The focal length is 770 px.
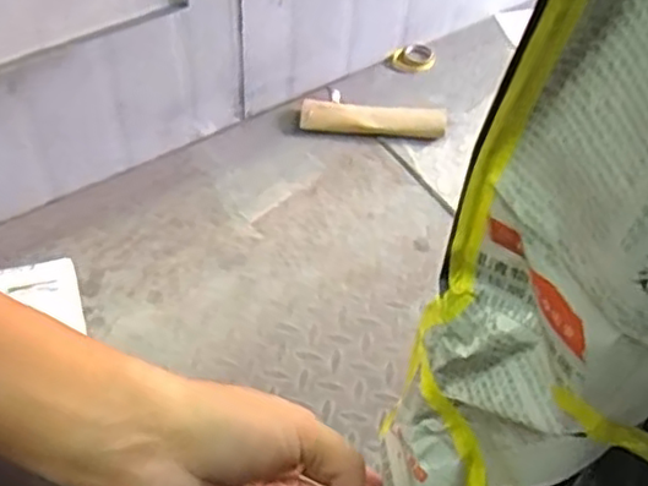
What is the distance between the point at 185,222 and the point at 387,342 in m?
0.283

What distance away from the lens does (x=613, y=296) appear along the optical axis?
226 mm

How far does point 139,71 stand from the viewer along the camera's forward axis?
88.7 cm

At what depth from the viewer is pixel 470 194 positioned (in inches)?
10.68

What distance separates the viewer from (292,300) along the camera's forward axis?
2.855 ft

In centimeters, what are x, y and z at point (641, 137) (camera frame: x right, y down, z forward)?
(7.9, -2.6, 19.4)

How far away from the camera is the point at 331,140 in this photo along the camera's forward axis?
101.7 centimetres

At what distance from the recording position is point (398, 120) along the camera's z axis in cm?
101.7

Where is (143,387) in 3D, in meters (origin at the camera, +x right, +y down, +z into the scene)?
(-0.079, 0.063, 0.334)

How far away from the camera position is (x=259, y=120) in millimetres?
1033

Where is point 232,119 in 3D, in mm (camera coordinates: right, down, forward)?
(-122, -165, 1025)

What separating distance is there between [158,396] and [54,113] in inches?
24.42

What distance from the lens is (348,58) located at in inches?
42.06

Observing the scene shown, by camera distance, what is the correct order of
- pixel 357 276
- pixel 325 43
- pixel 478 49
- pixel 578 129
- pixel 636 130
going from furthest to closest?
pixel 478 49 > pixel 325 43 > pixel 357 276 > pixel 578 129 > pixel 636 130

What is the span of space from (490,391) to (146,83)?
2.292 feet

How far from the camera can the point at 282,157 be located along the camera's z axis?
1009 mm

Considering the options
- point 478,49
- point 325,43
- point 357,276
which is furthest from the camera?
point 478,49

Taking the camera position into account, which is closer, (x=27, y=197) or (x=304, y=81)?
(x=27, y=197)

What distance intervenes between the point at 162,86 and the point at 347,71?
0.929ft

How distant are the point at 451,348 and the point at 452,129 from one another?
0.747m

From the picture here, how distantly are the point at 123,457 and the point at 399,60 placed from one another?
88.9 centimetres

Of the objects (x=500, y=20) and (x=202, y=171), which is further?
(x=500, y=20)

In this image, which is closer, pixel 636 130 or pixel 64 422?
pixel 636 130
